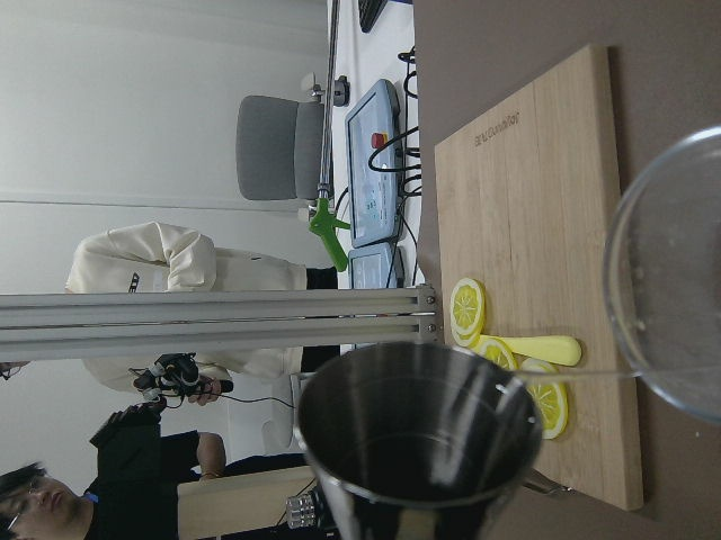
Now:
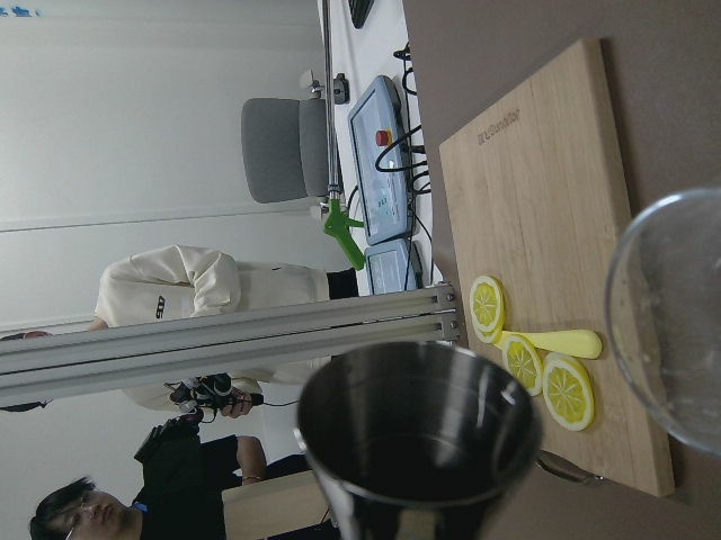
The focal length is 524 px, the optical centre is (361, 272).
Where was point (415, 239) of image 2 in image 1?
[400, 244]
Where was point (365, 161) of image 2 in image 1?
[358, 164]
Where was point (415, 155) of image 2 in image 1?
[409, 158]
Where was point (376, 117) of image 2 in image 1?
[374, 120]
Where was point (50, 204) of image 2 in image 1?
[33, 178]
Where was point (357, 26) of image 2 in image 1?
[365, 30]
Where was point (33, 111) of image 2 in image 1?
[27, 83]
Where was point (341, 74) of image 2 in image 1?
[344, 77]
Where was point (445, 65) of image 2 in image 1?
[449, 67]
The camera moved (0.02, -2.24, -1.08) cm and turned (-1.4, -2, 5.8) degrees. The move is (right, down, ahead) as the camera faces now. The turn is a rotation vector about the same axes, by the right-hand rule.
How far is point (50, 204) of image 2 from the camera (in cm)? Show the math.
Match in image 1: (33, 178)
Lens distortion: small
Corrected for the turn = (33, 178) rotated by (1.4, 2, -5.8) degrees = (48, 199)
Parallax in y = 199 - 204 = -5 px, too small to triangulate
Depth ≈ 227.3 cm
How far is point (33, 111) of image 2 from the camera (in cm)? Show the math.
Match in image 1: (27, 83)
Lens distortion: small
Corrected for the turn = (27, 83) rotated by (1.4, 2, -5.8) degrees = (32, 106)
Parallax in y = 106 - 111 = -5 px, too small to triangulate
Depth ≈ 228.0 cm
